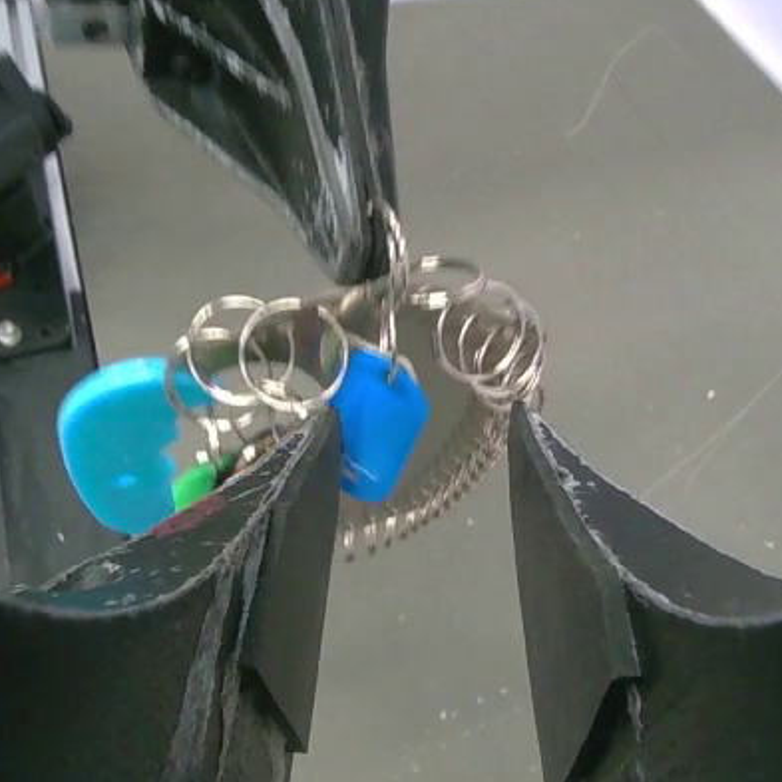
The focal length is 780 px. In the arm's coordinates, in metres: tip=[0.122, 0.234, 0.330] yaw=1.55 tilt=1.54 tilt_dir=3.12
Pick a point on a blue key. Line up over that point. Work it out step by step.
Blue key: pixel (381, 410)
Where the gripper would land: (329, 736)
Offset right in the picture: about -0.007 m, ignoring height (the point only appears right of the landing spot because of the viewpoint)
Offset up in the picture: about 0.010 m
Picture right, in the arm's axes = (cos(yaw), sin(yaw)) = (cos(1.55), sin(1.55)) = (0.021, 1.000)
Picture up, in the arm's axes = (-sin(yaw), cos(yaw)) = (-1.000, 0.021)
Move = offset right * picture right + offset up * picture up = -0.007 * (0.021, 1.000) + 0.010 * (-1.000, 0.021) = (-0.010, -0.007) m
Target = tip + move = (0.122, 0.234) + (-0.010, -0.007) = (0.112, 0.227) m
Distance to move = sqrt((-0.010)^2 + (-0.007)^2) = 0.012 m
Lined up before moving (within 0.02 m)? 0.012 < 0.02, so yes
